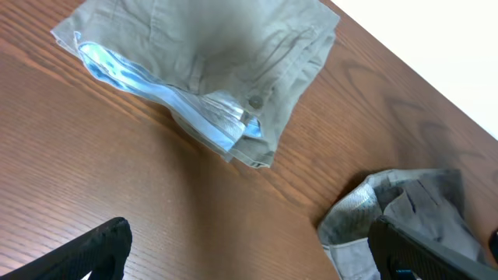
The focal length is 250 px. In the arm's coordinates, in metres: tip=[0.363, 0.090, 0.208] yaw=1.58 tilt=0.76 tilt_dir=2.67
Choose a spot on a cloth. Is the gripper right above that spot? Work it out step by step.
Cloth: pixel (222, 58)
Going straight down, the gripper lands at: (174, 203)
Offset right in the picture: about 0.041 m
Offset up in the picture: about 0.175 m
Picture right, in the arm's axes = (cos(yaw), sin(yaw)) = (cos(1.58), sin(1.58)) = (-0.009, 1.000)
Picture up, in the arm's axes = (-sin(yaw), cos(yaw)) = (-1.000, -0.009)
Move = offset right * picture right + offset up * picture up = 0.041 * (-0.009, 1.000) + 0.175 * (-1.000, -0.009) = (-0.175, 0.039) m
Target = tip + move = (0.363, 0.090) + (-0.175, 0.039) = (0.188, 0.129) m
Length of the move = sqrt((-0.175)^2 + 0.039^2) = 0.179 m
Lined up (within 0.02 m)? 0.179 >= 0.02, so no
